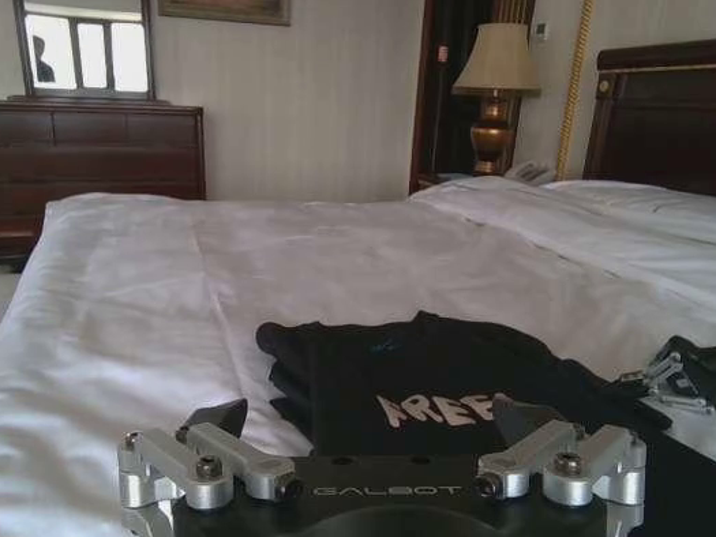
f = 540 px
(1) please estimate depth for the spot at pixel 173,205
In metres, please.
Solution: ~1.52 meters
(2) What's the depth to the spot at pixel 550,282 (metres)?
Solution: ~1.07 meters
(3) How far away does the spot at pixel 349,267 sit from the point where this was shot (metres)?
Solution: ~1.05 meters
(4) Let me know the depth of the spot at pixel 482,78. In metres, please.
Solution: ~2.60 meters
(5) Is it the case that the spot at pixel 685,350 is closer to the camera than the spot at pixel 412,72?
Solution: Yep
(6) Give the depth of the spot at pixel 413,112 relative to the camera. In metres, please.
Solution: ~3.99 meters
